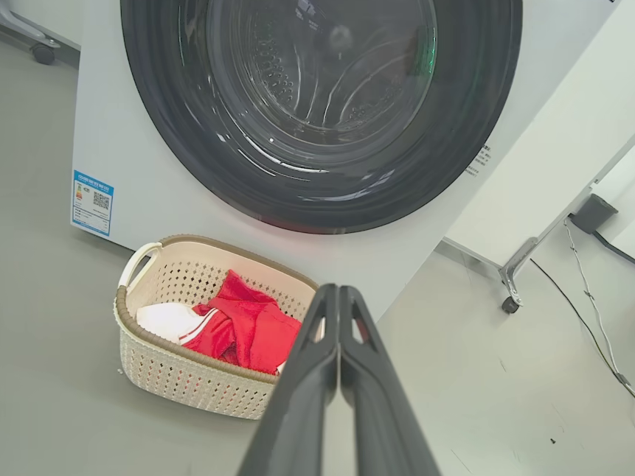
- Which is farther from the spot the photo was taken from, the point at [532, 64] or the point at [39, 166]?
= point at [39, 166]
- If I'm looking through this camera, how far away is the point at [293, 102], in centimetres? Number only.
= 50.1
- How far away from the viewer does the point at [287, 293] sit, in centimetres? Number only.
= 56.8
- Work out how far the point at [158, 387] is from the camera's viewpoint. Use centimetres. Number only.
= 44.5
